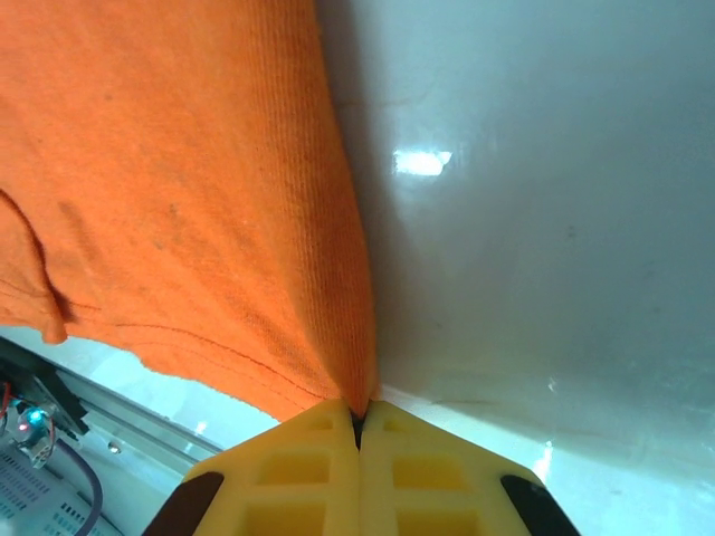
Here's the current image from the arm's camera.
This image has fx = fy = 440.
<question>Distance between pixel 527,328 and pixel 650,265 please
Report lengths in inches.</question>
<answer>About 0.8 inches</answer>
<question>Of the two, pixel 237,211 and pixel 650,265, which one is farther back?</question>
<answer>Pixel 237,211</answer>
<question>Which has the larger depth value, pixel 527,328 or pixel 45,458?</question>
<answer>Pixel 45,458</answer>
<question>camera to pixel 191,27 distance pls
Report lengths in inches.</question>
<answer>About 2.7 inches</answer>
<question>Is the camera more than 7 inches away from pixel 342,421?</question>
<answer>No</answer>
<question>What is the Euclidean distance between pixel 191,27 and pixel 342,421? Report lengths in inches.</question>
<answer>About 2.8 inches</answer>
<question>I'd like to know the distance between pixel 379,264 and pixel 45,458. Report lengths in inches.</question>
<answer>About 14.5 inches</answer>
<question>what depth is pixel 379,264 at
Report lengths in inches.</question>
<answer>About 3.2 inches</answer>
